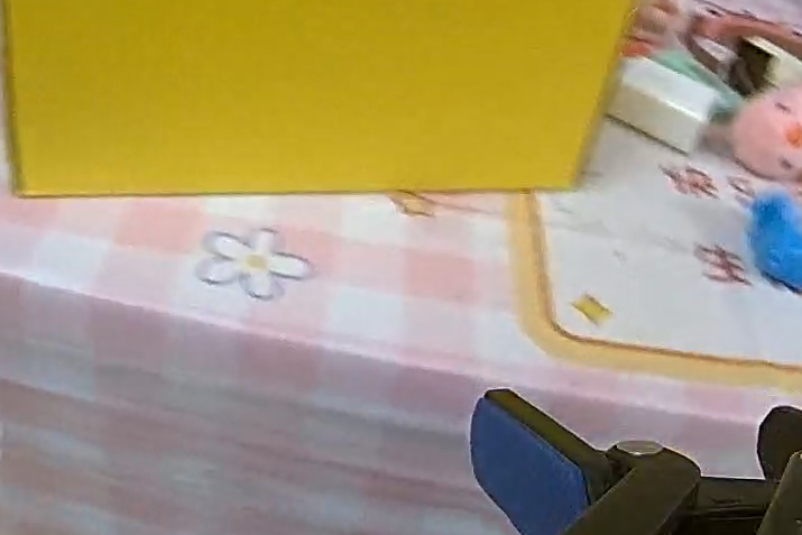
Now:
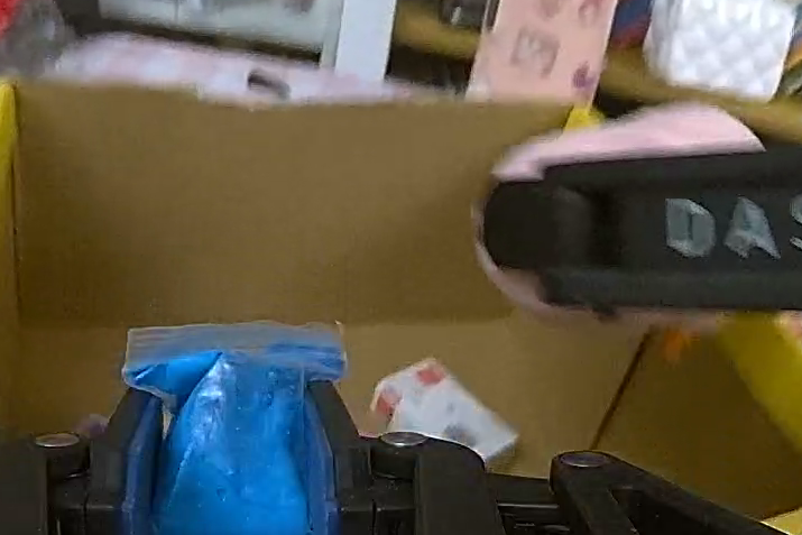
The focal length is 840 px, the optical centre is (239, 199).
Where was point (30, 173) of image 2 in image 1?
out of view
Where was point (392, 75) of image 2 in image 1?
out of view
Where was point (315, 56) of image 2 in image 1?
out of view
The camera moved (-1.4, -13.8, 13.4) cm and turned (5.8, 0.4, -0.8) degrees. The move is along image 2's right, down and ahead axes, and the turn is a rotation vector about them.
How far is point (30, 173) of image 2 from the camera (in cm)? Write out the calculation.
Match in image 1: out of view, so can't triangulate
Depth by eye ≈ 32.0 cm
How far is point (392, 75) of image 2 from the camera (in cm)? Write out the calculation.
Match in image 1: out of view, so can't triangulate
Depth by eye ≈ 67.0 cm
